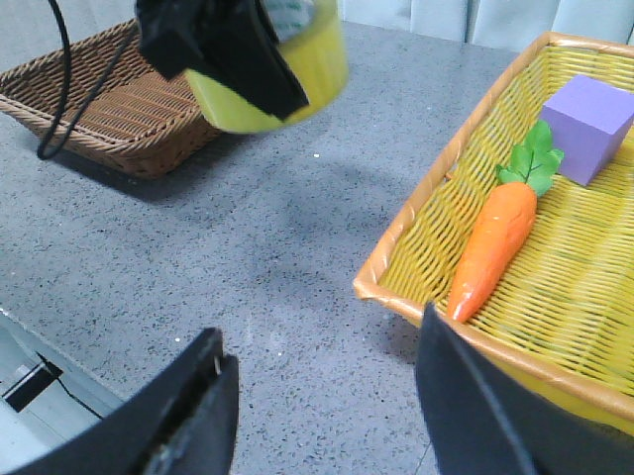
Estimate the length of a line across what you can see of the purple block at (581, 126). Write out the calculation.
Actual size: about 7.5 cm
Edges: (544, 105), (619, 147)
Size in the image = sqrt((619 - 544)^2 + (147 - 105)^2) = 86 px
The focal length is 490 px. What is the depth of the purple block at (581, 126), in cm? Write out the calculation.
Distance from the camera = focal length * actual size / size in the image = 490 * 7.5 / 86 = 42.7 cm
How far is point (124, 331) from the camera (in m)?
0.349
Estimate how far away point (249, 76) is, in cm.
25.0
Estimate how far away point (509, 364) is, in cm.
24.7
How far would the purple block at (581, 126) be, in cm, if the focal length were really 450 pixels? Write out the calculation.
Distance from the camera = focal length * actual size / size in the image = 450 * 7.5 / 86 = 39.2 cm
